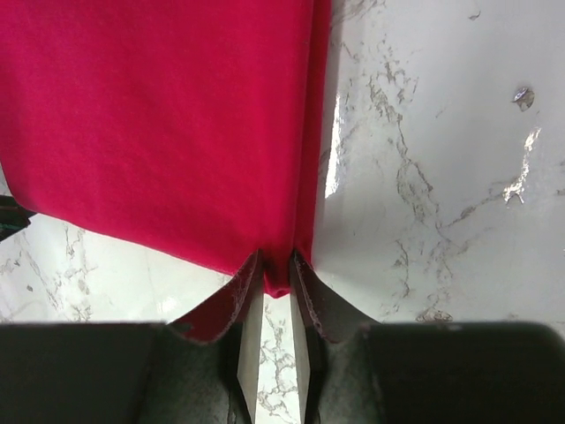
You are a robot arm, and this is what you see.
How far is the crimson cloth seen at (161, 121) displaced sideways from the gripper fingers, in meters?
Left: 0.051 meters.
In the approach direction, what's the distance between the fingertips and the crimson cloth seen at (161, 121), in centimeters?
5.1 centimeters.
